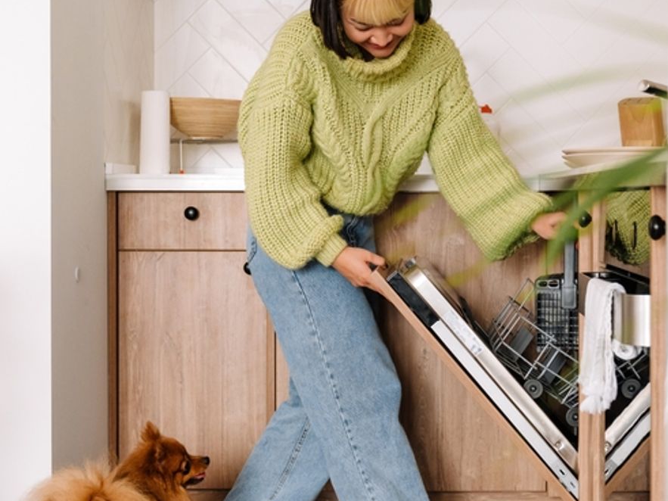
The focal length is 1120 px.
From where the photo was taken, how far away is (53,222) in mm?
2452

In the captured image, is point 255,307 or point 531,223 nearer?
point 531,223

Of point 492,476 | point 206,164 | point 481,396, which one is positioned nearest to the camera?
point 481,396

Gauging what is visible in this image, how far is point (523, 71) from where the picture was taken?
134 inches

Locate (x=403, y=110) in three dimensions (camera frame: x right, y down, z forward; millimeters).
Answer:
(155, -310, 2511)

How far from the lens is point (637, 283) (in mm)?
1807

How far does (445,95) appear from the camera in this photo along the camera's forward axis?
8.31ft

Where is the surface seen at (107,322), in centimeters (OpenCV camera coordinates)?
(-58, 19, 291)

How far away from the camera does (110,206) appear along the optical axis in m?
2.93

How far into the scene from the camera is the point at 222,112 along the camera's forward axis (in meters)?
3.25

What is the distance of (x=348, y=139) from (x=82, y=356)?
83 centimetres

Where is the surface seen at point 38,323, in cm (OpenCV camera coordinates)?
(-64, 16, 244)

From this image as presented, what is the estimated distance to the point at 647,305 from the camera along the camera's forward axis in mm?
1582

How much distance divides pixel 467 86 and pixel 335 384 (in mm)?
737

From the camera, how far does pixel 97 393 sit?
2.83 meters

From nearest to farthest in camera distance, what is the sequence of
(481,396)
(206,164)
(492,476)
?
1. (481,396)
2. (492,476)
3. (206,164)

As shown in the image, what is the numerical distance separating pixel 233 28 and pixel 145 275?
935 mm

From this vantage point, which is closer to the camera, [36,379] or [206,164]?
[36,379]

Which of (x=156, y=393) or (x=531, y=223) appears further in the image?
(x=156, y=393)

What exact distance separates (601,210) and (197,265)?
1.32 metres

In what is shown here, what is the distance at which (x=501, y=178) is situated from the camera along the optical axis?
2534 millimetres

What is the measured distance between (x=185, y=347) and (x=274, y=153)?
2.53 ft

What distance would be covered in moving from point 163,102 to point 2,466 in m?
1.15
